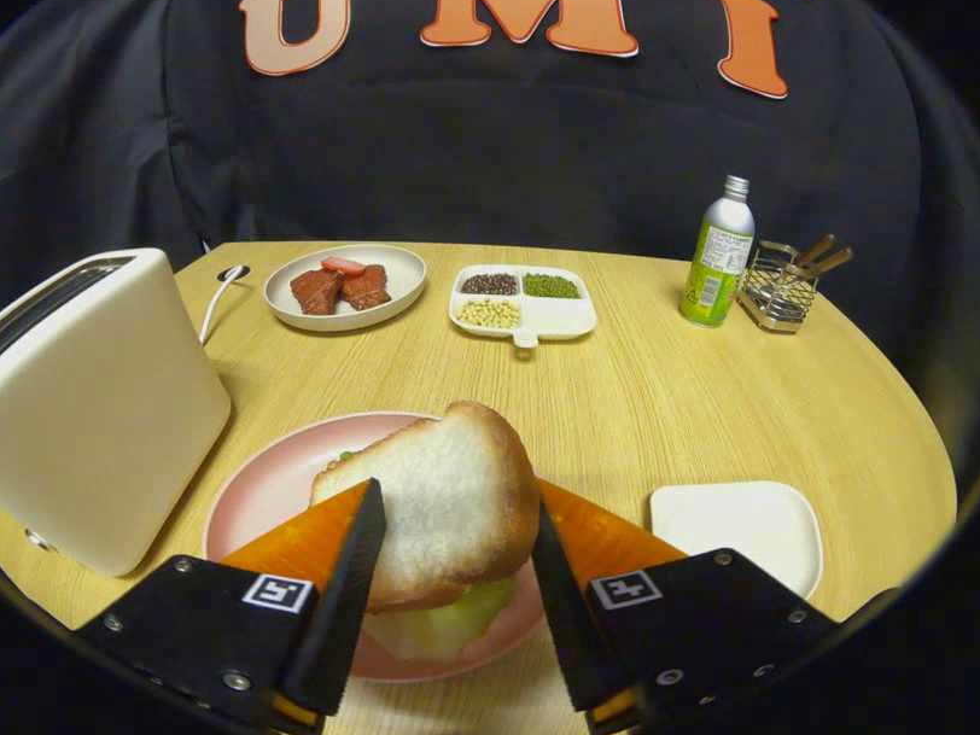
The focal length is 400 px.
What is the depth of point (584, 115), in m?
0.572
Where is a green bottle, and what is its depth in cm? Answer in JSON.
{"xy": [724, 241], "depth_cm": 36.0}
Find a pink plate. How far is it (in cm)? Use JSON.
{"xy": [263, 495], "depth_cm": 21.5}
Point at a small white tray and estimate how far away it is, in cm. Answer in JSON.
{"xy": [553, 318], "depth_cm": 43.2}
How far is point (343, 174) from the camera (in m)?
0.758
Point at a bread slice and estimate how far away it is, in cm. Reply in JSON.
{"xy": [450, 468], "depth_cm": 12.8}
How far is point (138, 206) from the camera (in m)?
0.678
